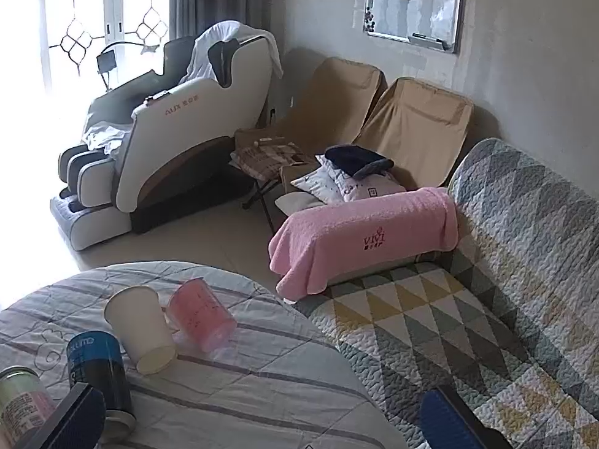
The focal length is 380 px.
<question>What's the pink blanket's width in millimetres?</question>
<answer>217 millimeters.</answer>
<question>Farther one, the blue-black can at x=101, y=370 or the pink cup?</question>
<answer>The pink cup.</answer>
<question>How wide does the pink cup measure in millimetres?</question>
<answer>85 millimeters.</answer>
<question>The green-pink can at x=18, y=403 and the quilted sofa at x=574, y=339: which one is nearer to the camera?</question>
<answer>The green-pink can.</answer>
